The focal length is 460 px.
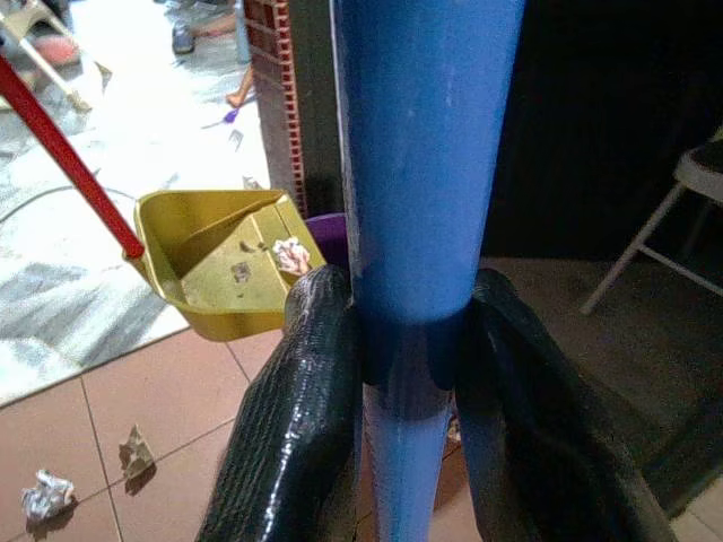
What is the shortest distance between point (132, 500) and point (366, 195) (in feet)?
3.061

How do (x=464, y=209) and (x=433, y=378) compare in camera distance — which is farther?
(x=433, y=378)

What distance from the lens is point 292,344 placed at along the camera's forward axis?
0.068 metres

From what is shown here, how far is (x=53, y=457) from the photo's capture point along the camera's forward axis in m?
0.852

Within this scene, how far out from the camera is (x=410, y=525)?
0.129 meters

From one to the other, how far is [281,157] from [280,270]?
0.437m

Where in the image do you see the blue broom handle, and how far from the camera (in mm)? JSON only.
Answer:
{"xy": [424, 169], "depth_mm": 62}

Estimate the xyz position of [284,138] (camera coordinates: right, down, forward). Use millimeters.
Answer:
(-175, -282, 1029)

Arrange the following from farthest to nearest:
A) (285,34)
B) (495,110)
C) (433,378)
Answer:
(285,34), (433,378), (495,110)

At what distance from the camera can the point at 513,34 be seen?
0.059 meters

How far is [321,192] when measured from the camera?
1.122 metres

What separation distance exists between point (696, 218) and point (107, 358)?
4.512ft

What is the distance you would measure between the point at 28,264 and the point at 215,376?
70.2 centimetres

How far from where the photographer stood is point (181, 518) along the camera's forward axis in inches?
30.53

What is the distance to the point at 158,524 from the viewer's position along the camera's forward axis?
0.770 m

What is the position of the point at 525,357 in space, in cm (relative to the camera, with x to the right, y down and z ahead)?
(2.4, 1.4, 6.7)

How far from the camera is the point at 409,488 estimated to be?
11.8cm

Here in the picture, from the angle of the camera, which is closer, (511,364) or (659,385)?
(511,364)
